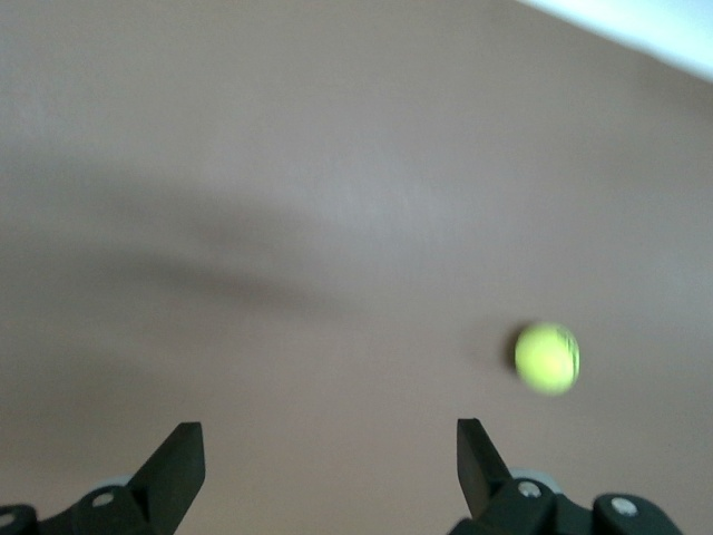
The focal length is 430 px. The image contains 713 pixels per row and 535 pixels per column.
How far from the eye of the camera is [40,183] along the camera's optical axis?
1.343 feet

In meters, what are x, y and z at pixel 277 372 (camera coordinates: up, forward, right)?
(-0.112, 0.468, -0.088)

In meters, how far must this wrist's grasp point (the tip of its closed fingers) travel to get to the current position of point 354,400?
0.332

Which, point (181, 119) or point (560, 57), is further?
point (560, 57)

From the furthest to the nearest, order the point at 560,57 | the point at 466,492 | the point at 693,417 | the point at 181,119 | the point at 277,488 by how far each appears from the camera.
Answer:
the point at 693,417 → the point at 277,488 → the point at 560,57 → the point at 181,119 → the point at 466,492

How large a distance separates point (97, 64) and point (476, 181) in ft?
1.276

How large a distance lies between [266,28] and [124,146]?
0.588 ft

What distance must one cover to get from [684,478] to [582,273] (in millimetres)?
319

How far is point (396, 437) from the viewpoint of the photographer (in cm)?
49.7

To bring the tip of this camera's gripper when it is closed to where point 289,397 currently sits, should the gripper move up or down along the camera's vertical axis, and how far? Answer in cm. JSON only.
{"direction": "down", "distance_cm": 8.1}

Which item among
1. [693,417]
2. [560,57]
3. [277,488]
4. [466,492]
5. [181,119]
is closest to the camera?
[466,492]

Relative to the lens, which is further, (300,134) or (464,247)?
(464,247)

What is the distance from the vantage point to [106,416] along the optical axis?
45.1 cm

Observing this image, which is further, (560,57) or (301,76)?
(560,57)

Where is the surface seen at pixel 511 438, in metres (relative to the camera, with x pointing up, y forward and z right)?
(-0.204, 0.517, 0.184)

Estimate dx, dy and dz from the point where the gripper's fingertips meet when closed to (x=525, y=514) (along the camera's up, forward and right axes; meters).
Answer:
(0.005, -0.069, 0.048)

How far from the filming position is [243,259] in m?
0.445

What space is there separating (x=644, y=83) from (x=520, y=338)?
0.312 m

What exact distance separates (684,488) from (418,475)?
14.14 inches

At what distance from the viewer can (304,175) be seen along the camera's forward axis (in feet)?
1.441

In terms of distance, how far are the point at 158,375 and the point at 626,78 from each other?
59.7cm

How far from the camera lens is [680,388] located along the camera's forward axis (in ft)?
1.752

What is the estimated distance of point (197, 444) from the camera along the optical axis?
5.71 inches

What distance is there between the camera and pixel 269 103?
1.394 feet

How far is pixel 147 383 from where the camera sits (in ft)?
1.483

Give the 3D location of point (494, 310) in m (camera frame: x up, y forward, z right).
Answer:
(-0.047, 0.488, 0.153)

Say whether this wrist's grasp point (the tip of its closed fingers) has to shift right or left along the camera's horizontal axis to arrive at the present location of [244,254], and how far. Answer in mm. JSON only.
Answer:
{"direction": "left", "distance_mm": 107}
